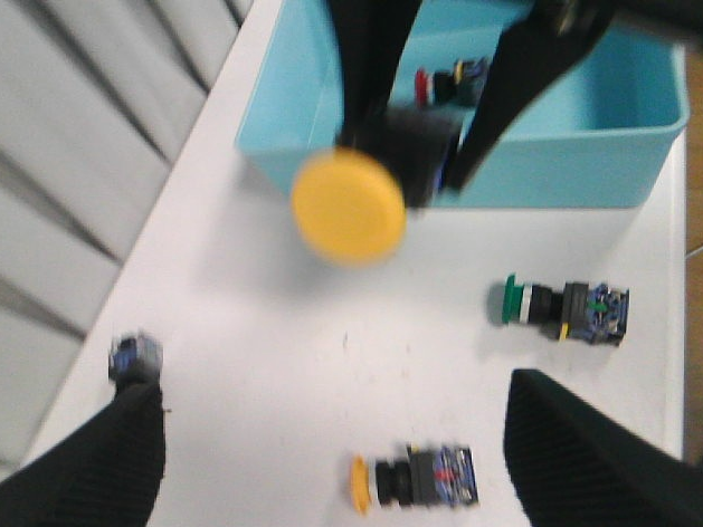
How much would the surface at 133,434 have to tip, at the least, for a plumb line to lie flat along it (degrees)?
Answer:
13
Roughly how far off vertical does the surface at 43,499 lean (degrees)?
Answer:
42
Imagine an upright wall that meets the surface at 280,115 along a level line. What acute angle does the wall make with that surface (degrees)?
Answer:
2
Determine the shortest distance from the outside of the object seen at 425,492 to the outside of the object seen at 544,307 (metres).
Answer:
0.11
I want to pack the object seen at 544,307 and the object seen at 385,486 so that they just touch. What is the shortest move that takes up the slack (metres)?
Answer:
0.13
